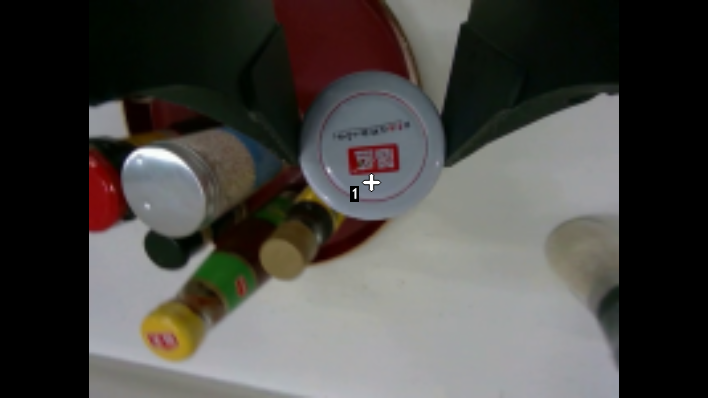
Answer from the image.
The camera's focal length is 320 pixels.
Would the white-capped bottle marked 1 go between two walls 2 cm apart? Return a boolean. false
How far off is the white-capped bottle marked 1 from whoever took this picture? ~13.5 cm
